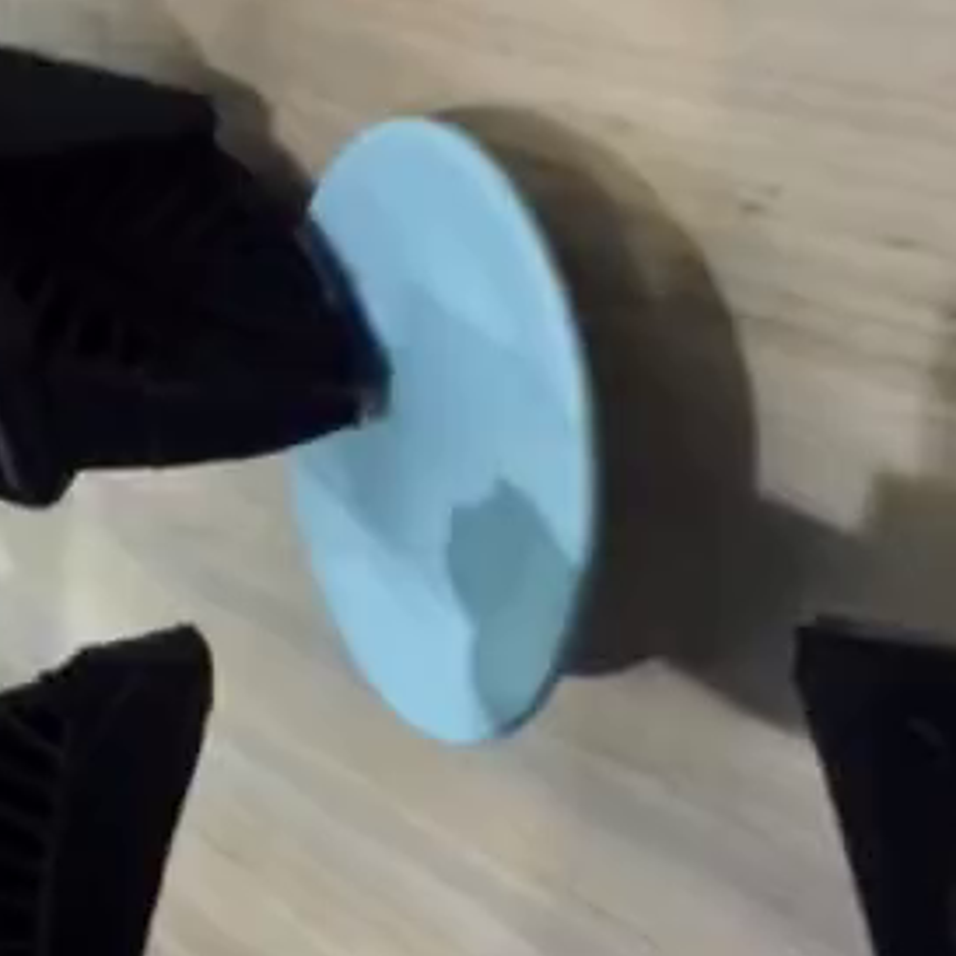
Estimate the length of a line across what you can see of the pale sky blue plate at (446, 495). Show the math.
Physical size ≈ 11.0 cm
Edges: (446, 127), (446, 740)
Size in the image = 740 - 127 = 613 px
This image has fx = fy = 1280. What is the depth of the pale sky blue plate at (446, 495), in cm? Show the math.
Depth = focal length · physical size / size in the image = 1280 · 11.0 / 613 = 23.0 cm
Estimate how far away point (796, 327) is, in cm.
20.5
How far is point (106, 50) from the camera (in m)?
0.296
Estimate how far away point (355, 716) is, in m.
0.324
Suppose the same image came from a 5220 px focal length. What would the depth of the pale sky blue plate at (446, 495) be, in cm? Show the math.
Depth = focal length · physical size / size in the image = 5220 · 11.0 / 613 = 93.7 cm
